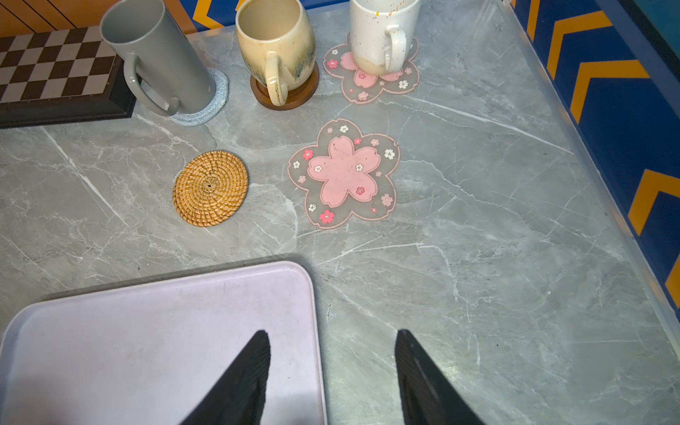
If a tag for the gripper must sit beside it facing away from the speckled white cup at (x=381, y=20), should it go on the gripper's left or right side?
1) left
2) right

1)

To centre the brown disc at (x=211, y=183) in the photo, should the brown disc be slid left or right, as seen from the camera?
1) right
2) left

1)

When the gripper slides sideways to push the beige mug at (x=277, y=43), which side of the gripper leads, left or right, from the camera's view?
1) right
2) left

2)

Rotating the picture 90 degrees counterclockwise, which would sit farther left, the brown disc or the beige mug?
1) the beige mug
2) the brown disc

1)

With the camera's leftward direction counted as positive, is the sideways correction the gripper needs to line up with the brown disc positive or negative?
1) negative
2) positive

2)

Taking horizontal pixel position as a number rising toward the right, does the grey cup at (x=187, y=83) score lower than the speckled white cup at (x=381, y=20)?
1) yes
2) no

1)

